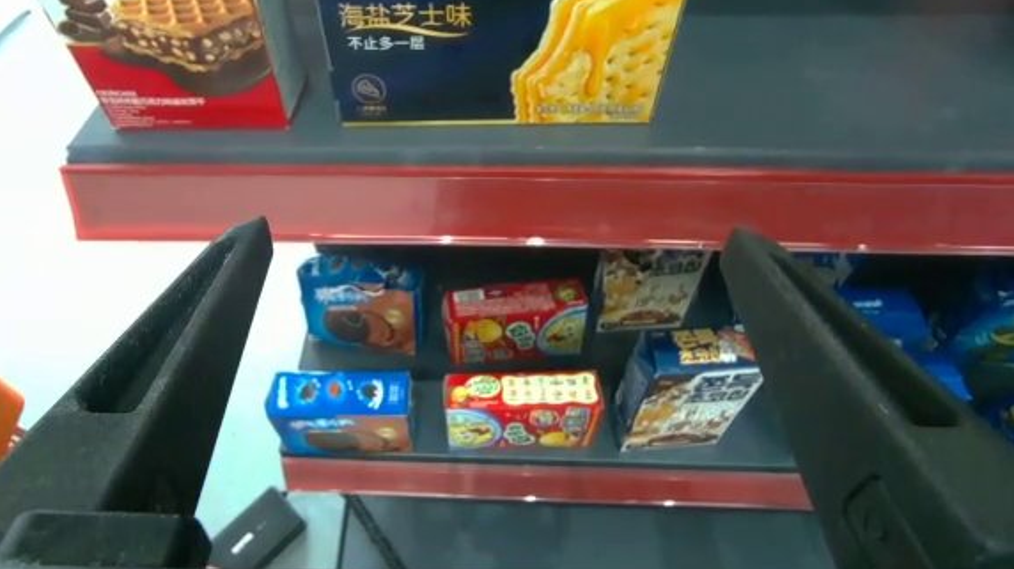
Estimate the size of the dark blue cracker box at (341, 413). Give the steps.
Actual size ≈ 12.3 cm
Edges: (268, 413), (408, 413)
Apparent size = 408 - 268 = 140 px
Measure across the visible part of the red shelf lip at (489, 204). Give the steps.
Actual size ≈ 44.7 cm
Edges: (69, 197), (1005, 213)
Apparent size = √((1005 - 69)² + (213 - 197)²) = 936 px
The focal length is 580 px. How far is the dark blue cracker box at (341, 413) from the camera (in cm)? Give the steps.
Depth = focal length × actual size / apparent size = 580 × 12.3 / 140 = 51.0 cm
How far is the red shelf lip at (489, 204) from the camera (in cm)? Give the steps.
Depth = focal length × actual size / apparent size = 580 × 44.7 / 936 = 27.7 cm
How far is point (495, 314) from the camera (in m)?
0.570
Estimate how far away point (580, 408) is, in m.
0.510
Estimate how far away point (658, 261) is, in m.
0.571
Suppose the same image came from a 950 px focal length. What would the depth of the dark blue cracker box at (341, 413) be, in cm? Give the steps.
Depth = focal length × actual size / apparent size = 950 × 12.3 / 140 = 83.5 cm
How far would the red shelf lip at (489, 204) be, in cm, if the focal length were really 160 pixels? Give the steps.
Depth = focal length × actual size / apparent size = 160 × 44.7 / 936 = 7.6 cm
